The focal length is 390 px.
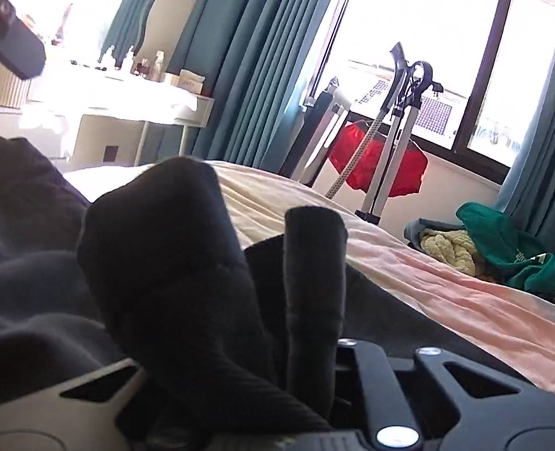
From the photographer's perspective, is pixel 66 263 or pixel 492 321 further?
pixel 492 321

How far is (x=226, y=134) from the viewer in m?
2.031

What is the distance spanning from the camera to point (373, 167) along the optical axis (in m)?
1.473

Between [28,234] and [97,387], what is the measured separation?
236 mm

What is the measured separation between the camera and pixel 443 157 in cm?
181.3

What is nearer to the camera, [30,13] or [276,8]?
[30,13]

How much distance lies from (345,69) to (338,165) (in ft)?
2.751

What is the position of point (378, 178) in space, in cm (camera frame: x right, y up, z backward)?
(38.7, 18.1, -145.2)

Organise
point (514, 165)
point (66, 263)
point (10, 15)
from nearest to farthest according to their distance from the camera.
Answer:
point (10, 15), point (66, 263), point (514, 165)

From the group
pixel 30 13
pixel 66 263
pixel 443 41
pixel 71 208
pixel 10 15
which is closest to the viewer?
pixel 10 15

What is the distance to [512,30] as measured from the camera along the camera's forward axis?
1.583m

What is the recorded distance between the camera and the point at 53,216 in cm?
27.5

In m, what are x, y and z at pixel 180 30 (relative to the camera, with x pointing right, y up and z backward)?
(-0.567, 1.131, -1.993)

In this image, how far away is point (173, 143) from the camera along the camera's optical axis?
2091 mm

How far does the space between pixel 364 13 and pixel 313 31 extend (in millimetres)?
430

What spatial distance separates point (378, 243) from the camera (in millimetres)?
660

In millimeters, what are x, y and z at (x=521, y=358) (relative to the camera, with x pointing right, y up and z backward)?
(337, -183, -436)

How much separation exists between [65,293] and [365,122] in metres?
1.445

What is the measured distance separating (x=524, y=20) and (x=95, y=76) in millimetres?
2066

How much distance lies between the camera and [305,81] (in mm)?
1884

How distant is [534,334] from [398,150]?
0.877 m

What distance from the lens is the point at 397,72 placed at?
1274mm

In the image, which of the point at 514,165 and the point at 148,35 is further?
the point at 148,35
